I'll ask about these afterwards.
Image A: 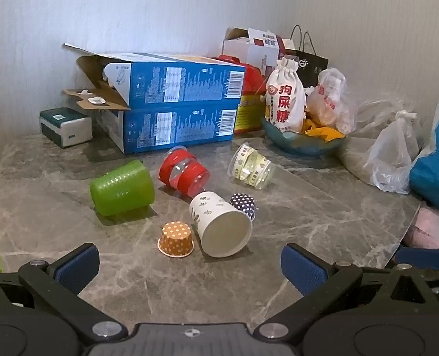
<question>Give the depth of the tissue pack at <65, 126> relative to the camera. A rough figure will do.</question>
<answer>22 inches or so.</answer>
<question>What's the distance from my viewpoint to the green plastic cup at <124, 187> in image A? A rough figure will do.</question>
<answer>That's 15 inches.</answer>
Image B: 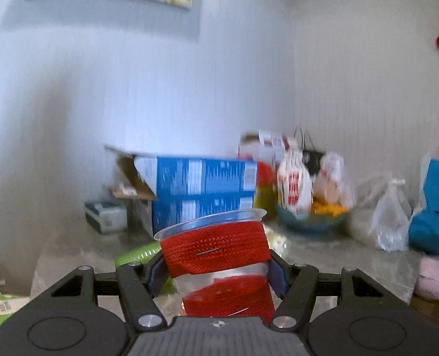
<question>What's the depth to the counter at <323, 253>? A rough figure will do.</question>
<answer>Estimated at 19 inches.</answer>
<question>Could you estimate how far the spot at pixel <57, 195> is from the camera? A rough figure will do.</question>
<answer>Around 23 inches.</answer>
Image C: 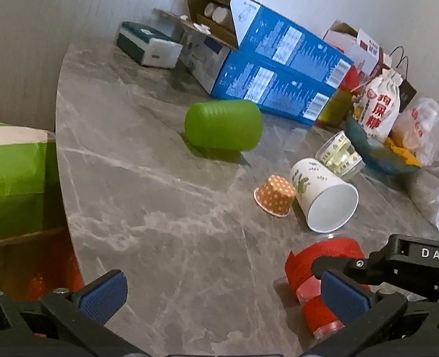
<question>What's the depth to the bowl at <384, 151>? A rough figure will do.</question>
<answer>Somewhere near 25 inches.</answer>
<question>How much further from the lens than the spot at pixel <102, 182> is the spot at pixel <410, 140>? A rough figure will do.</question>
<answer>16 inches behind.</answer>
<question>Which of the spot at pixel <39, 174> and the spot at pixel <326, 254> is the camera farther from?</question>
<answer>That would be the spot at pixel <39, 174>.</answer>
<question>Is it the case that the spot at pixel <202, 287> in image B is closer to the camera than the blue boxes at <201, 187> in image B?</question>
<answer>Yes.</answer>
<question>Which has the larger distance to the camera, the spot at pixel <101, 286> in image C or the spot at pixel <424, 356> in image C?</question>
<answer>The farther one is the spot at pixel <101, 286> in image C.</answer>
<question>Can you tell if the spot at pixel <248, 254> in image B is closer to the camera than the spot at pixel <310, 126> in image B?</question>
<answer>Yes.</answer>
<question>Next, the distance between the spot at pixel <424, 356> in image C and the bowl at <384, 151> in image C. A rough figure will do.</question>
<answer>My estimate is 27 inches.</answer>
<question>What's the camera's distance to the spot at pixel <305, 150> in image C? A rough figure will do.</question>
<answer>The camera is 22 inches from the spot at pixel <305, 150> in image C.</answer>
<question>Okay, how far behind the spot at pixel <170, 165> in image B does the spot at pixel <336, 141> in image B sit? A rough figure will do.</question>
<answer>by 19 inches</answer>
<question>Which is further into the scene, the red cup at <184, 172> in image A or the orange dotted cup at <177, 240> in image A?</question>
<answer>My answer is the red cup.</answer>
